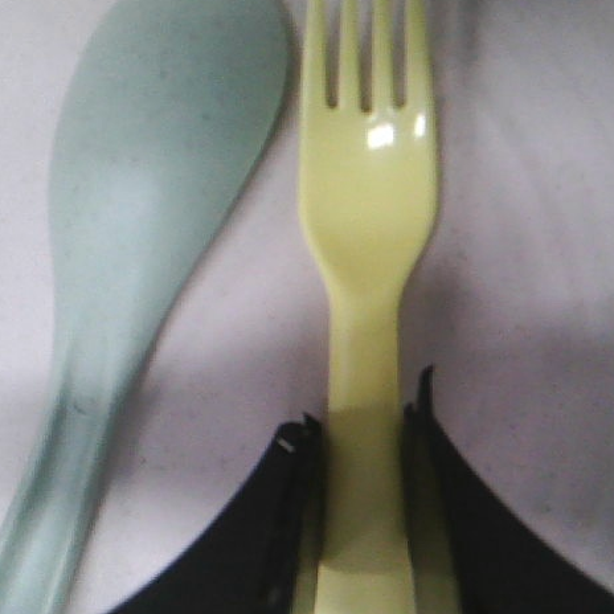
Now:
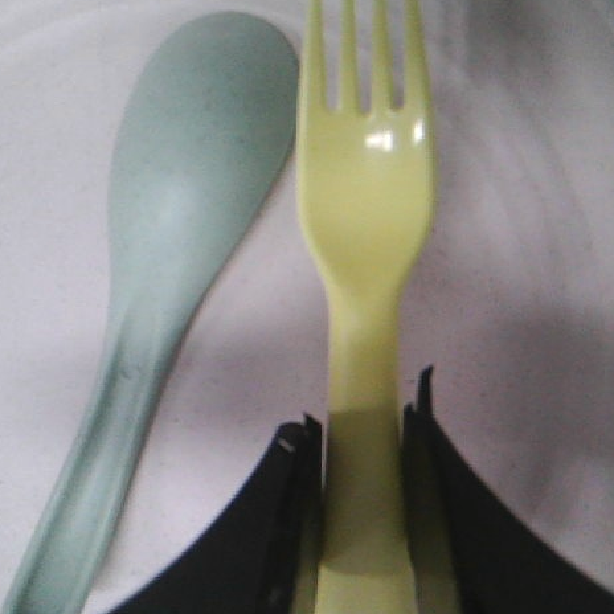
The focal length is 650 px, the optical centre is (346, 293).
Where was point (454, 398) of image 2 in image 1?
[478, 429]
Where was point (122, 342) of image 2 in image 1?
[70, 369]
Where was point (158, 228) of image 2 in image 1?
[106, 229]
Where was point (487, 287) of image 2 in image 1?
[518, 295]
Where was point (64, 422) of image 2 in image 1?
[6, 464]
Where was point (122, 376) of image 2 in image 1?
[73, 410]
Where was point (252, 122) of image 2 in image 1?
[221, 93]
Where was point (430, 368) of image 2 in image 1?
moved
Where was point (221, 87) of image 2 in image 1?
[182, 50]
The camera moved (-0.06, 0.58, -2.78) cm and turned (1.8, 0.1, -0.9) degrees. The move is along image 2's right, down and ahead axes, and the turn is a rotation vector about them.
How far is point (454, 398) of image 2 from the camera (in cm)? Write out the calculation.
Same point in image 1: (478, 429)
Lens distortion: small
Without the rotation = (478, 429) rotated by (-1.8, -0.1, 0.9) degrees = (475, 452)
Shift in y = 452 - 398 = 54 px
Pixels from centre = 452 - 293 = 159 px
Depth = (focal length · move down - pixels from centre · move ahead) / shift = (650 · 0.58 - 159 · (-2.78)) / 54 = (377 - (-442.02)) / 54 = 819.02 / 54 = 15.2 cm
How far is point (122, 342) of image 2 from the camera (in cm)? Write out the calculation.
Same point in image 1: (70, 369)
Lens distortion: small
Without the rotation = (70, 369) rotated by (-1.8, -0.1, 0.9) degrees = (66, 385)
Shift in x = 66 - 122 = -56 px
Pixels from centre = 66 - 346 = -280 px
Depth = (focal length · move right - pixels from centre · move ahead) / shift = (650 · (-0.06) - (-280) · (-2.78)) / (-56) = (-39 - 778.4) / (-56) = -817.4 / (-56) = 14.6 cm
